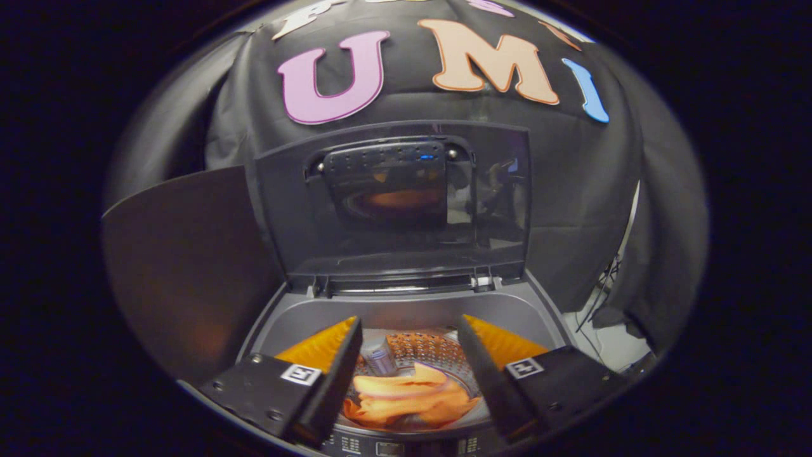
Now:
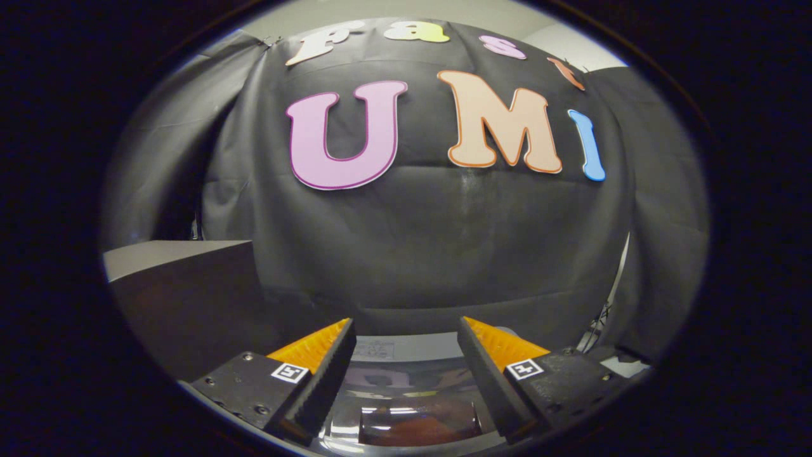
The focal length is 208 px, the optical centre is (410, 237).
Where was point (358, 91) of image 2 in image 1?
[342, 43]
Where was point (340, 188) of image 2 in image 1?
[333, 120]
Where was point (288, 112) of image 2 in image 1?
[279, 70]
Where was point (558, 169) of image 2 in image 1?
[555, 101]
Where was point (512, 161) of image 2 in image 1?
[503, 88]
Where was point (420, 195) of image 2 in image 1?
[410, 118]
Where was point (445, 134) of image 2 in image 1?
[429, 66]
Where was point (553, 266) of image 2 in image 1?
[557, 196]
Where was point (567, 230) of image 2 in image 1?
[569, 160]
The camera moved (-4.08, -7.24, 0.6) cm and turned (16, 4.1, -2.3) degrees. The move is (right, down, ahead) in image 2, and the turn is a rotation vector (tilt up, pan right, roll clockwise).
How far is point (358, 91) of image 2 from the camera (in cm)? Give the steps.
Same point in image 1: (342, 43)
Lens distortion: too large to triangulate
Estimated depth ≈ 36.3 cm
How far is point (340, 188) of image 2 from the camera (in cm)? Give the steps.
Same point in image 1: (333, 120)
Lens distortion: too large to triangulate
Estimated depth ≈ 42.3 cm
